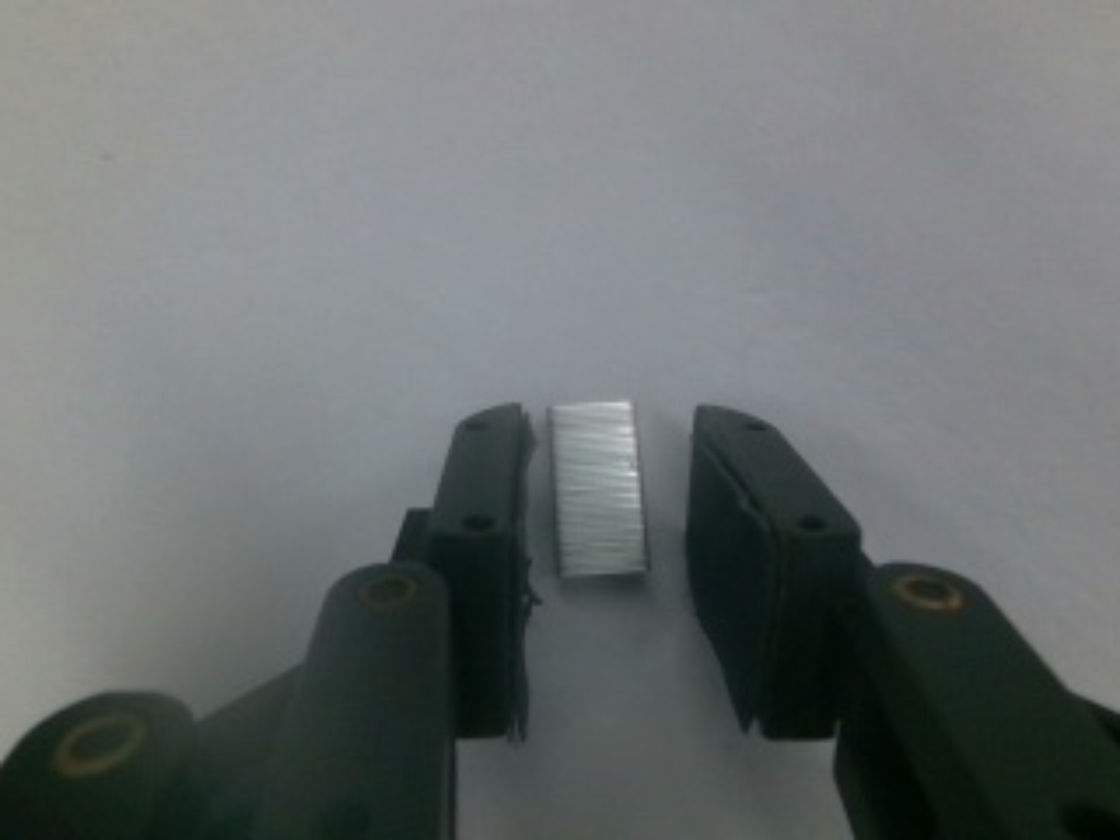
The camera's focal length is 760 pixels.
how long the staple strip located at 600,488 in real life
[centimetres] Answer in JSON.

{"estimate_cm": 2.6}

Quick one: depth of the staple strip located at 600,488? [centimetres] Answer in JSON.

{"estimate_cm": 11.3}

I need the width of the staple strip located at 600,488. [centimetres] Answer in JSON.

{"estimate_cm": 1.3}

